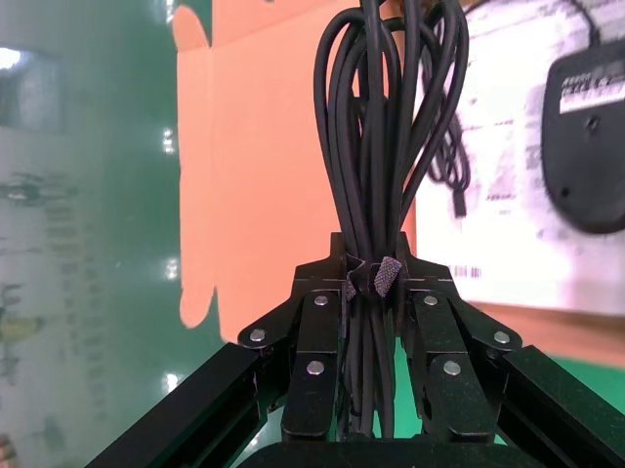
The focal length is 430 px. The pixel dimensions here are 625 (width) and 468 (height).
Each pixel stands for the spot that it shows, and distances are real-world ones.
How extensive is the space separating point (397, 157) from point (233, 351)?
79mm

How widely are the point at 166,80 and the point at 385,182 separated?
486mm

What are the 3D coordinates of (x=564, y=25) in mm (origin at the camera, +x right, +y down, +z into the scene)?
(149, -123, 238)

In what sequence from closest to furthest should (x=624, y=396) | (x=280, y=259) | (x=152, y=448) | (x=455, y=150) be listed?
(x=152, y=448), (x=624, y=396), (x=455, y=150), (x=280, y=259)

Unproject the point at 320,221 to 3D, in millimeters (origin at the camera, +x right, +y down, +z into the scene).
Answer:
(8, -10, 345)

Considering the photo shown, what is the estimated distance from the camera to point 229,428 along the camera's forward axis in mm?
95

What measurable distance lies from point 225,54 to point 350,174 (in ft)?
1.113

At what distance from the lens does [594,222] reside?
0.729ft

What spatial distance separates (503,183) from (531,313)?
0.284 ft

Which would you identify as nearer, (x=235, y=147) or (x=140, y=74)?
(x=235, y=147)

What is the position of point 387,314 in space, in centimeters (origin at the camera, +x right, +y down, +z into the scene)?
(2.7, 2.9, 14.9)

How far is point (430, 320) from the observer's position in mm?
110

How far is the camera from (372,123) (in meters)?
0.137

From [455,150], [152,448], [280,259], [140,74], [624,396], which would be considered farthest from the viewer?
[140,74]

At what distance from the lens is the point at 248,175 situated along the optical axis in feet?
1.348

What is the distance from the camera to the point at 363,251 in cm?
14.8

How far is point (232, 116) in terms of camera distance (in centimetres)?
42.2

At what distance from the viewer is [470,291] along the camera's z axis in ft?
0.958

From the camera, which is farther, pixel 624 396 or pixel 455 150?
pixel 455 150

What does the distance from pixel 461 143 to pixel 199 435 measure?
260 mm

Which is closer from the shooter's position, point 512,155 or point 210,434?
point 210,434

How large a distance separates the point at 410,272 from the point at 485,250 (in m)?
0.166

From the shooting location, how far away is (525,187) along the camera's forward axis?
261 millimetres
